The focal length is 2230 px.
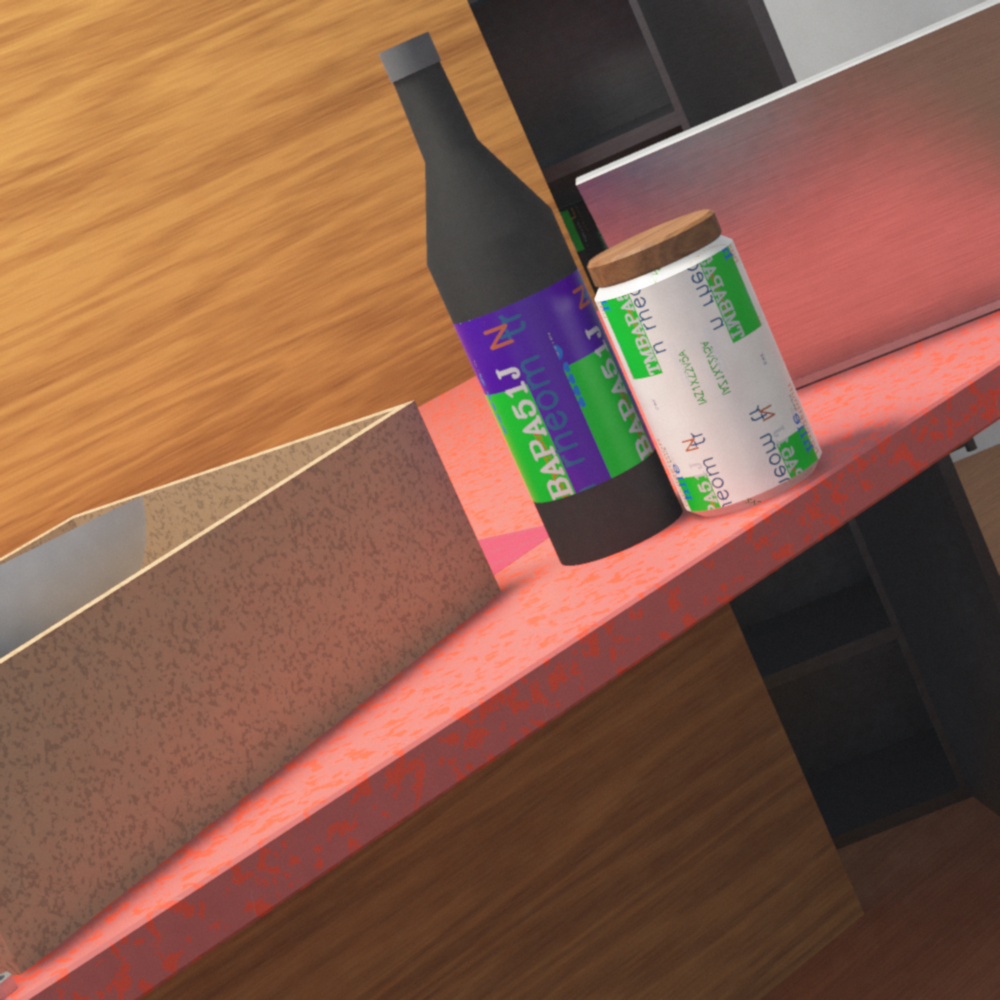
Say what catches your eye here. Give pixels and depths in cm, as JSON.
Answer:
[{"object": "jar", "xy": [704, 365], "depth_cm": 118.4}]

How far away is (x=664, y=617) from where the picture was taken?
113.4 centimetres

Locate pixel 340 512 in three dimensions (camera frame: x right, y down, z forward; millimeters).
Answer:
(-84, 7, 1181)

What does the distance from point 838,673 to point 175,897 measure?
1.961 meters

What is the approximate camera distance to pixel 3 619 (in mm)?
1117

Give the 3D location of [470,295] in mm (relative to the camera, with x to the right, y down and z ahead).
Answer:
(-16, -111, 1214)

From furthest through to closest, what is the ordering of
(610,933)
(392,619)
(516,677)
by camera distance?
(610,933) → (392,619) → (516,677)

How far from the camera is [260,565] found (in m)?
1.128

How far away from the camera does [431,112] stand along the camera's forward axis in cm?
121.1

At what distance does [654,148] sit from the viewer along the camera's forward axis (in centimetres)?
136.5

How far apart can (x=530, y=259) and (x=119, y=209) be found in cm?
91.7

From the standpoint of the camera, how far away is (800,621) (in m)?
2.769

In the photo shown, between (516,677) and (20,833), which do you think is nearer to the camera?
(20,833)

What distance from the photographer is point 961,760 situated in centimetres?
260.2

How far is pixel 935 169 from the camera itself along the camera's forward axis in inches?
53.82

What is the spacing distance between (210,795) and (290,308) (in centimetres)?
110.9

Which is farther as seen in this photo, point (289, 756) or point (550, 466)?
point (550, 466)

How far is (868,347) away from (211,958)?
3.036 feet
